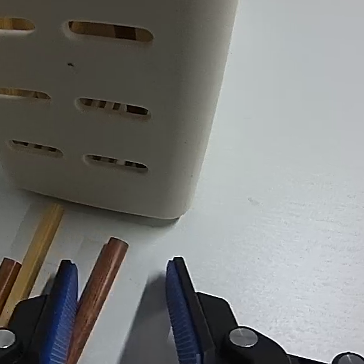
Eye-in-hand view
- Which sits closer to the camera, the spot at pixel (x=341, y=296) or the spot at pixel (x=209, y=320), in this frame? Tell me briefly.
- The spot at pixel (x=209, y=320) is the nearer one.
- Distance of the spot at pixel (x=282, y=175) from the lens? No need to be exact. Tell me briefly.
- It's about 0.16 metres away.
- For this image, determine the depth of the spot at pixel (x=266, y=24). No need to be exact. Tell me briefly.
- Roughly 0.23 metres from the viewpoint.
- depth of the spot at pixel (x=76, y=72)
No need to be exact. Tell me briefly.
- Estimated at 0.09 metres.
- How much distance separates the camera from the spot at pixel (x=287, y=222)? No need to be exact. Tell me briefly.
- Its depth is about 0.15 metres.
